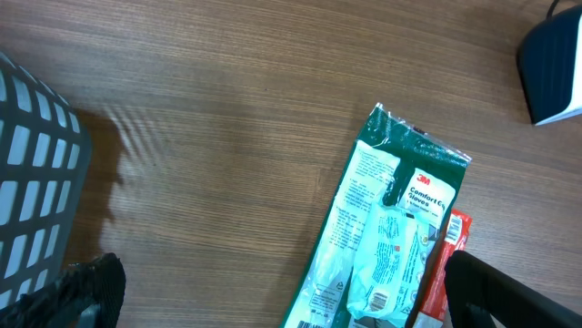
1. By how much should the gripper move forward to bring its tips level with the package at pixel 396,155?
227 millimetres
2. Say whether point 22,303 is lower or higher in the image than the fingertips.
Lower
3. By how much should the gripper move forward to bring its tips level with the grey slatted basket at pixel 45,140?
119 millimetres
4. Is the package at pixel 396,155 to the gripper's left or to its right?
Right
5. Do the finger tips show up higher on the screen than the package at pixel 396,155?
No
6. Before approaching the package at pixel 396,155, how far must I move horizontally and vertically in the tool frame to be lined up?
117 millimetres to the right, then 62 millimetres down
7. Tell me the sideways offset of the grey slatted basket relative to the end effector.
171 millimetres to the left
